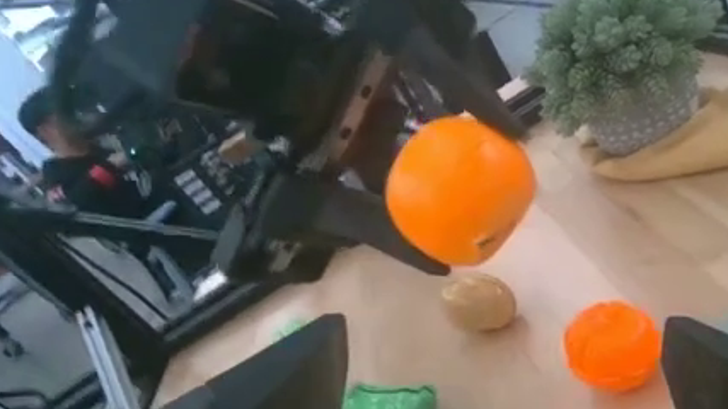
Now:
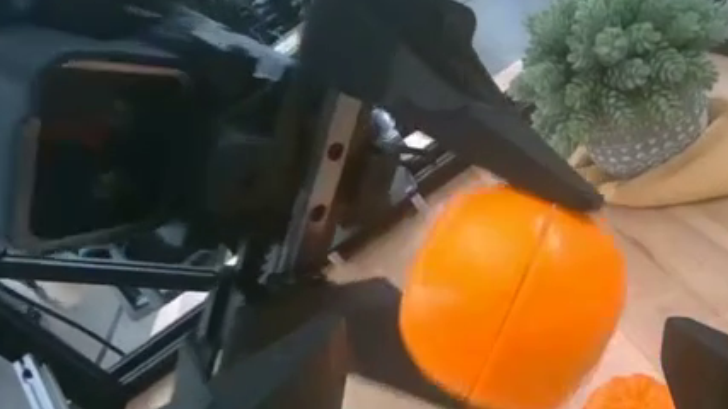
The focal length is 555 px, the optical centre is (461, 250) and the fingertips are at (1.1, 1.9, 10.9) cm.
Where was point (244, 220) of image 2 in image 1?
[298, 120]
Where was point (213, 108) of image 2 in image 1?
[296, 41]
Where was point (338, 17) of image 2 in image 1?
[383, 0]
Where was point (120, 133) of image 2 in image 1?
[234, 45]
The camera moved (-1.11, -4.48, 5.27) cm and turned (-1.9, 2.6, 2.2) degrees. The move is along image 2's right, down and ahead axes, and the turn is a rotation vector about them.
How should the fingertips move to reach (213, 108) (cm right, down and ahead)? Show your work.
Same point in image 1: (296, 41)
Lens distortion: small
Corrected for the turn = (296, 41) rotated by (1.9, -2.6, -2.2) degrees = (257, 24)
Disparity in y = 24 - 108 = -84 px
Pixels from centre = 24 - 250 = -226 px
Depth = (focal length · move down - pixels from centre · move ahead) / disparity = (555 · (-4.48) - (-226) · 5.27) / (-84) = (-2486.4 - (-1191.02)) / (-84) = -1295.38 / (-84) = 15.4 cm
Right of the camera = (x - centre x) · depth / focal length = (213 - 461) · 15.4 / 555 = -6.9 cm
Down from the camera = (y - centre y) · depth / focal length = (108 - 250) · 15.4 / 555 = -3.9 cm
Offset = (right, down, depth) - fingertips = (-6.9, -3.9, 15.4) - (1.1, 1.9, 10.9) = (-8.0, -5.8, 4.5) cm
Would closing now pinch that exact spot? no
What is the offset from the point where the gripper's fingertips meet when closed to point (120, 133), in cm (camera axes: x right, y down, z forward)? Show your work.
Same point in image 1: (234, 45)
Lens distortion: small
Corrected for the turn = (234, 45) rotated by (1.9, -2.6, -2.2) degrees = (192, 29)
Disparity in y = 29 - 133 = -104 px
Pixels from centre = 29 - 250 = -221 px
Depth = (focal length · move down - pixels from centre · move ahead) / disparity = (555 · (-4.48) - (-221) · 5.27) / (-104) = (-2486.4 - (-1164.67)) / (-104) = -1321.73 / (-104) = 12.7 cm
Right of the camera = (x - centre x) · depth / focal length = (120 - 461) · 12.7 / 555 = -7.8 cm
Down from the camera = (y - centre y) · depth / focal length = (133 - 250) · 12.7 / 555 = -2.7 cm
Offset = (right, down, depth) - fingertips = (-7.8, -2.7, 12.7) - (1.1, 1.9, 10.9) = (-8.9, -4.6, 1.8) cm
Would closing now pinch that exact spot? no
